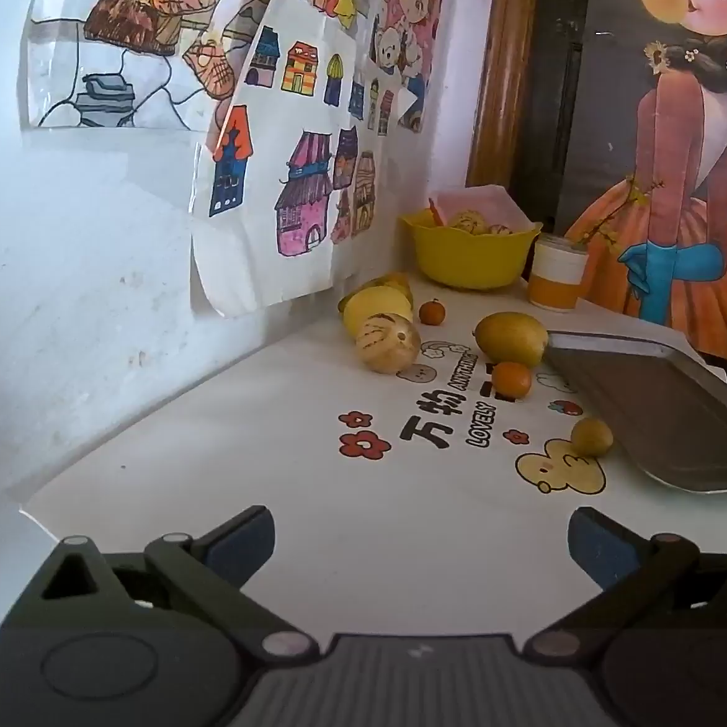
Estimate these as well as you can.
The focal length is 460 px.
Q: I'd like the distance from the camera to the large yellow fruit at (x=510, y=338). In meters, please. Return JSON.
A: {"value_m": 0.394}
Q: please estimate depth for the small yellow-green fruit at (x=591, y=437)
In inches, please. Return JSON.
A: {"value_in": 11.5}
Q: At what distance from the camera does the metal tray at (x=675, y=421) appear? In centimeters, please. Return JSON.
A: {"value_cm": 36.6}
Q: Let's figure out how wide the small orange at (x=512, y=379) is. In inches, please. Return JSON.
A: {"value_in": 1.3}
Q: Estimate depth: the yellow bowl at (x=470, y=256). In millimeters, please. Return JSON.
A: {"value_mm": 614}
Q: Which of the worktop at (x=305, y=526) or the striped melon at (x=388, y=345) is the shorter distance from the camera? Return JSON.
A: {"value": "worktop"}
